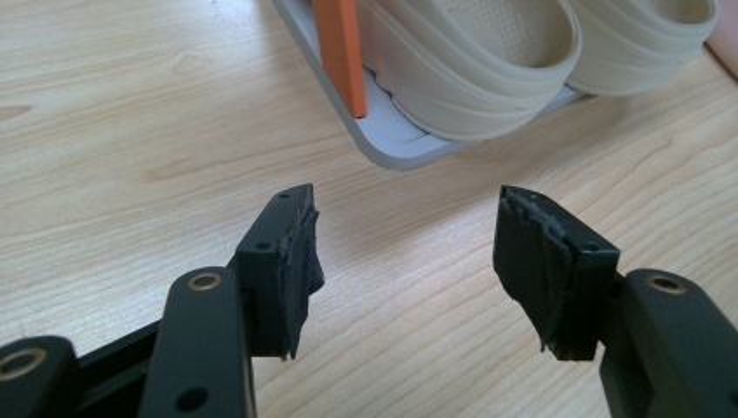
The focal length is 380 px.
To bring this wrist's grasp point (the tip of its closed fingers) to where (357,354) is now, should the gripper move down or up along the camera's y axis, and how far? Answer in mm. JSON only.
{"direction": "down", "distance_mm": 54}

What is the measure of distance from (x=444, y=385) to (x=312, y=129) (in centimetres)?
13.8

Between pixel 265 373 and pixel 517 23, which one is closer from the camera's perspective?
pixel 265 373

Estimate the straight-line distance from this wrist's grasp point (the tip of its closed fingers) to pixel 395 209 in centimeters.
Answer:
7.7

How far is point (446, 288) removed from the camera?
17.9 centimetres

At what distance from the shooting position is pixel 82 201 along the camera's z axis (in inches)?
6.30

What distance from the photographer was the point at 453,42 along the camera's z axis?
0.16m

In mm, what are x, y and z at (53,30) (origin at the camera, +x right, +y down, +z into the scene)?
(-160, -91, 190)

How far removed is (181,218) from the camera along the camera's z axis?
0.17 meters

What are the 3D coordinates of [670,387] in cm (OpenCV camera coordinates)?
(4.1, 2.4, 5.1)

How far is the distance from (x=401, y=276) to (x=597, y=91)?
0.556ft

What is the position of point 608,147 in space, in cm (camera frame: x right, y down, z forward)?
(15.3, -4.0, 24.0)

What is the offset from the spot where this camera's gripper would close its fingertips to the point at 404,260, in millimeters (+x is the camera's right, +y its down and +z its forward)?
(7, 17, 67)

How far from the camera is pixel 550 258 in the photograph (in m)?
0.08

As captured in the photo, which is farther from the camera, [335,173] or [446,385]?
[335,173]

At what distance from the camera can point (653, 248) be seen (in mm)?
215

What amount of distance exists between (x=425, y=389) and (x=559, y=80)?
0.15 metres

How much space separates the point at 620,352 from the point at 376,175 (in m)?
0.14

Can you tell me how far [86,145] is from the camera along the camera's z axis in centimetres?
17.0

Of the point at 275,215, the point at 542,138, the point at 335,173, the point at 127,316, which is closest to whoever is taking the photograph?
the point at 275,215

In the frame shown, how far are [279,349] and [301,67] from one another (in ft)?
0.58

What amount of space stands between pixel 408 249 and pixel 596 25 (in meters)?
0.16

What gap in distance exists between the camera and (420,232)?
188 millimetres

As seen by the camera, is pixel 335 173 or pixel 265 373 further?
pixel 335 173

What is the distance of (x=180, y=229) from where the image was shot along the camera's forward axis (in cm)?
16.4

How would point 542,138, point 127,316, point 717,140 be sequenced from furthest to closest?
1. point 717,140
2. point 542,138
3. point 127,316

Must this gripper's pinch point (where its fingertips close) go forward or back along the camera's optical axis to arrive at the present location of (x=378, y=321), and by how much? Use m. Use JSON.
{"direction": "forward", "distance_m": 0.052}
